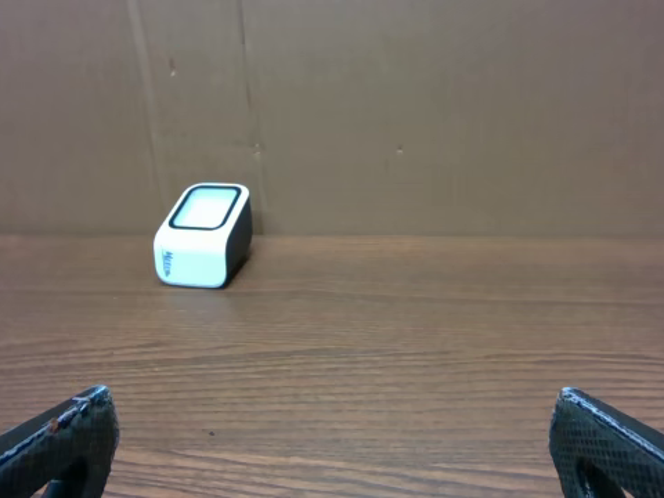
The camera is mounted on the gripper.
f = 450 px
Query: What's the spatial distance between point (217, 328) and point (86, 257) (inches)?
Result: 11.3 in
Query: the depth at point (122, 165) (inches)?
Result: 25.2 in
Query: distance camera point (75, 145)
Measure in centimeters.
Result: 63.6 cm
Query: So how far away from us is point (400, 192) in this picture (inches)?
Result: 24.3 in
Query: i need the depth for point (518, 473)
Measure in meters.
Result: 0.285 m
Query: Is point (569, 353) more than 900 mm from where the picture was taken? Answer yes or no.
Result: no
